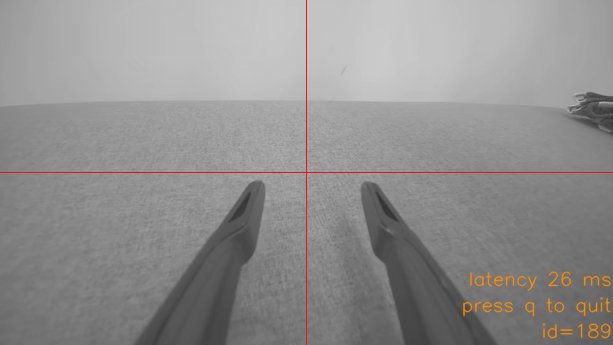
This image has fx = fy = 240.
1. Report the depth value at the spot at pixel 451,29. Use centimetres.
~46.3 centimetres
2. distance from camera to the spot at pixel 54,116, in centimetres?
~19.5 centimetres
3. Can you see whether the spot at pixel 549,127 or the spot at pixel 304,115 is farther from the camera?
the spot at pixel 549,127
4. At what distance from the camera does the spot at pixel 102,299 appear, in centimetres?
~8.1 centimetres
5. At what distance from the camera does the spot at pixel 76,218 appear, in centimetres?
~10.6 centimetres
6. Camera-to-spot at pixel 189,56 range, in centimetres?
~37.0 centimetres
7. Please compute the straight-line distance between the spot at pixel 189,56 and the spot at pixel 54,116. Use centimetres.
~22.3 centimetres
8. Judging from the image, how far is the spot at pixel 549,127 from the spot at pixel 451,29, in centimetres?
~28.8 centimetres
